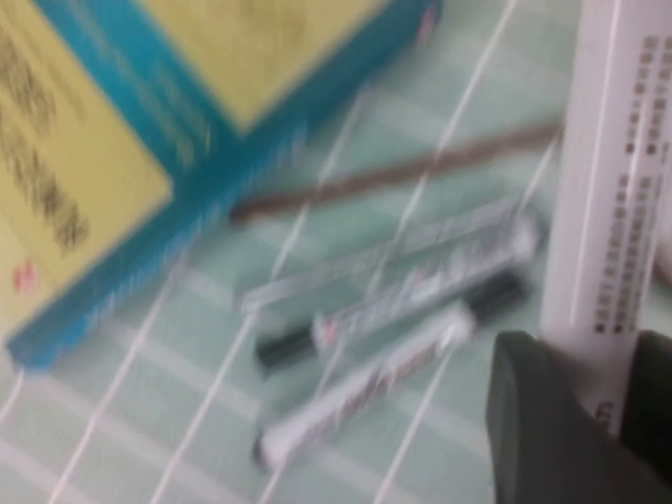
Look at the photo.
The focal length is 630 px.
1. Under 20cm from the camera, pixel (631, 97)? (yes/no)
yes
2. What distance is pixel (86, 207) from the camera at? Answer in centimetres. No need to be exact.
roughly 32cm
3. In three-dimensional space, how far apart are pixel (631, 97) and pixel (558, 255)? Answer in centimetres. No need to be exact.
roughly 3cm
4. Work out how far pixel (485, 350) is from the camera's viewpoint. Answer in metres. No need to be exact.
roughly 0.30m
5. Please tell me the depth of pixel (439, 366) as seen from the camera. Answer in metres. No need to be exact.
roughly 0.30m
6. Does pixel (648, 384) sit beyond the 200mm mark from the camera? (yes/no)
no
